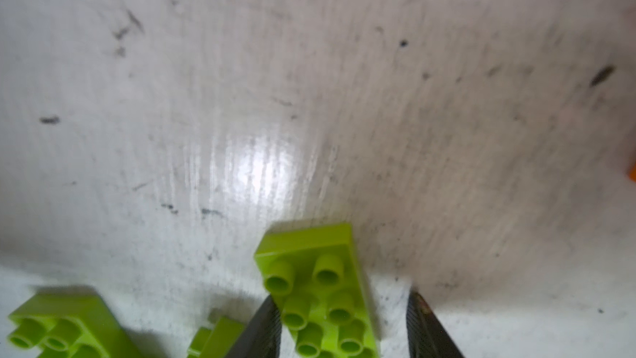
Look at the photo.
To point right at the lime green lego assembly located at (70, 325), I need to shift 4.4 in to the left and 0.3 in down.
In this camera frame, the fingers aim at the lime-green studded plastic brick located at (307, 260) once they move up.
To bring the tool in line with the lime-green studded plastic brick located at (307, 260), nudge it left.
